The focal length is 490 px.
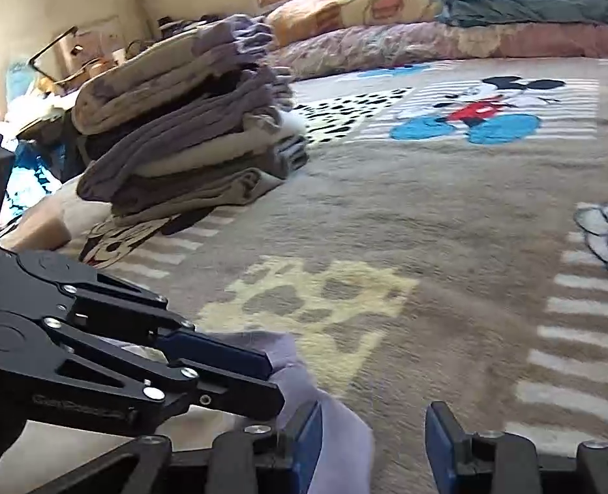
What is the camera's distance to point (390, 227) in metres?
0.359

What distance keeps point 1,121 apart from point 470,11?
5.352 ft

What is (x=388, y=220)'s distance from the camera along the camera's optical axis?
1.214 feet

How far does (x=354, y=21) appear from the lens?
4.123 feet

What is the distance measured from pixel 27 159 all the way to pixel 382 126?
1.288 meters

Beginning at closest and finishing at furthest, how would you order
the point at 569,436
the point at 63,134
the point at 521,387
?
the point at 569,436, the point at 521,387, the point at 63,134

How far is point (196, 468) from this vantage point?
8.5 cm

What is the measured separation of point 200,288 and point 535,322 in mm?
244

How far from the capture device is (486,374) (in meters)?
0.205

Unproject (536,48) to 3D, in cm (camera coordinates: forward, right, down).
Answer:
(90.3, 48.3, -44.4)

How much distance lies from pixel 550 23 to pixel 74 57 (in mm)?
1842

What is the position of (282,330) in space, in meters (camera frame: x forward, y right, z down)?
(0.290, -0.013, 0.050)

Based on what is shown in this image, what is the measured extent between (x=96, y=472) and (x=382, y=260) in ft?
0.871

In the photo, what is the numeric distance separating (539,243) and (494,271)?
4.1cm

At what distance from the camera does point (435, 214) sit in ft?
1.167

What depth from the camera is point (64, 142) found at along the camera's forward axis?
1.507 metres

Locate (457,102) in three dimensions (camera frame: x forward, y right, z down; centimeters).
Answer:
(66.0, 21.6, -21.5)

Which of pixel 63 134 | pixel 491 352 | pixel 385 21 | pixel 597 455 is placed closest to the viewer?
pixel 597 455

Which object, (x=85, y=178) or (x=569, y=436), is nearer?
(x=569, y=436)

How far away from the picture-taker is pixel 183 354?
8.32 inches

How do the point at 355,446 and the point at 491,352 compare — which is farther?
the point at 491,352

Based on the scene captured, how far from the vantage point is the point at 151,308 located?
23.4 cm

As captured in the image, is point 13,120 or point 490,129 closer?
point 490,129
